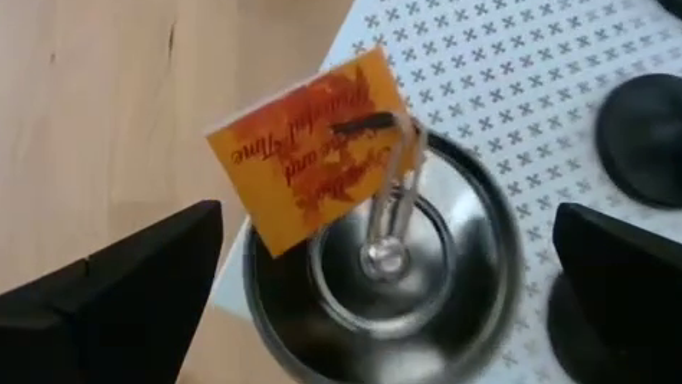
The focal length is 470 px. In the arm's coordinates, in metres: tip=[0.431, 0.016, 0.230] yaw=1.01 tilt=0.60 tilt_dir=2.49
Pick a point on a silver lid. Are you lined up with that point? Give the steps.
Silver lid: at (374, 252)
Where the gripper would land if it went straight down: (360, 238)
Gap right in the picture ≈ 0.006 m
Gap up in the picture ≈ -0.007 m
Picture right, in the arm's axes = (cos(yaw), sin(yaw)) = (cos(1.01), sin(1.01)) = (0.532, 0.847)
Picture up, in the arm's axes = (-sin(yaw), cos(yaw)) = (-0.847, 0.532)
Move = gap right * picture right + gap up * picture up = 0.006 * (0.532, 0.847) + (-0.007) * (-0.847, 0.532) = (0.009, 0.001) m
Goal = tip + move = (0.431, 0.016) + (0.009, 0.001) = (0.440, 0.017) m
Distance to move = sqrt(0.009^2 + 0.001^2) = 0.009 m
Lined up (within 0.02 m)? 0.009 < 0.02, so yes
